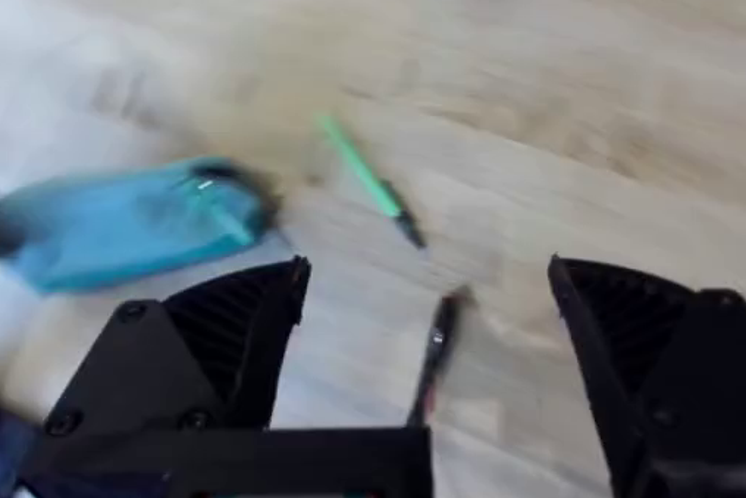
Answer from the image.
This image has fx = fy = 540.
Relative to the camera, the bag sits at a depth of 40.0 cm.
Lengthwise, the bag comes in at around 18.4 cm.
